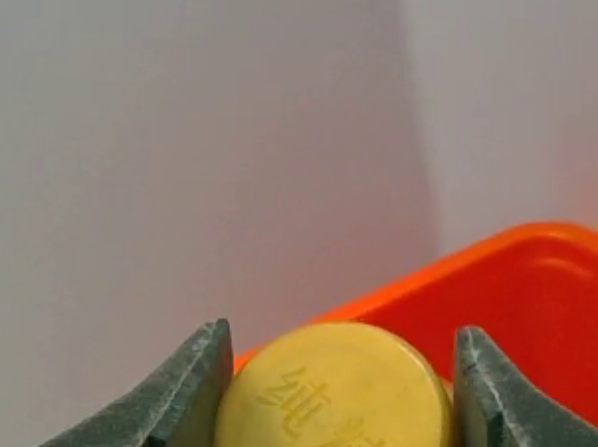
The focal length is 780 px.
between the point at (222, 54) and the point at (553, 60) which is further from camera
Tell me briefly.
The point at (222, 54) is farther.
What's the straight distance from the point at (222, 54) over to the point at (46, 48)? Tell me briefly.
It comes to 11.8 centimetres.
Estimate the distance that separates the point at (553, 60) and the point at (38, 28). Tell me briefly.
Estimated: 31.7 centimetres.
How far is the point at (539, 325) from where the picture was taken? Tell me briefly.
It's about 53.4 centimetres away.
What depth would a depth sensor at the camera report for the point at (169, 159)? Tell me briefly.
56.5 centimetres or so.
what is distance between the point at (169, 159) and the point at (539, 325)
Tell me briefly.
Around 28.8 centimetres, point to point.
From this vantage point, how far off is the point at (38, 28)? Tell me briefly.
Somewhere near 49.4 centimetres.
